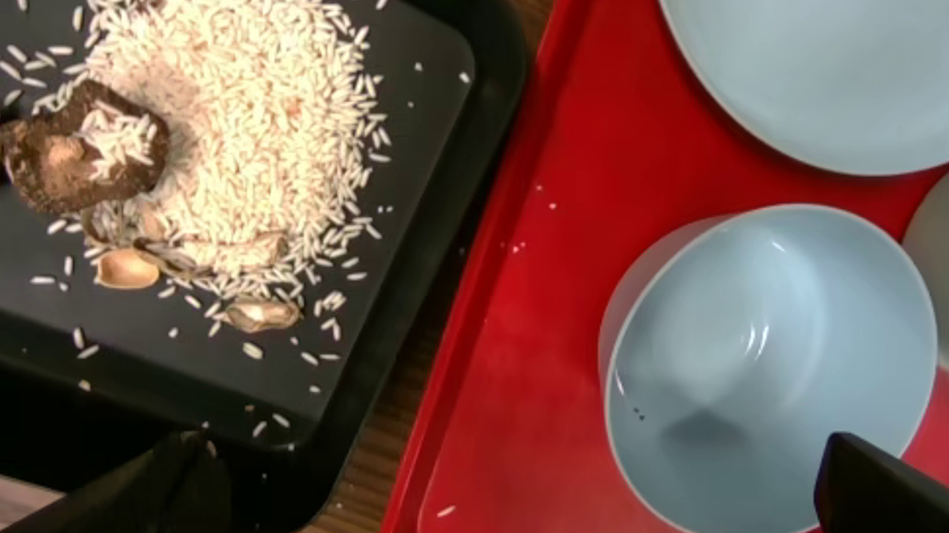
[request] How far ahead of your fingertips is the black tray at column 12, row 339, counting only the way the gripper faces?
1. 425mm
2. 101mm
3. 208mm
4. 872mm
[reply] 2
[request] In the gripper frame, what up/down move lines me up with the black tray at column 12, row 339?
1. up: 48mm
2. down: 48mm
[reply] 2
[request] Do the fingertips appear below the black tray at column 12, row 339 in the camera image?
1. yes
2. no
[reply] 1
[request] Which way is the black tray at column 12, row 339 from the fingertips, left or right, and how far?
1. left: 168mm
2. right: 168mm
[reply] 1
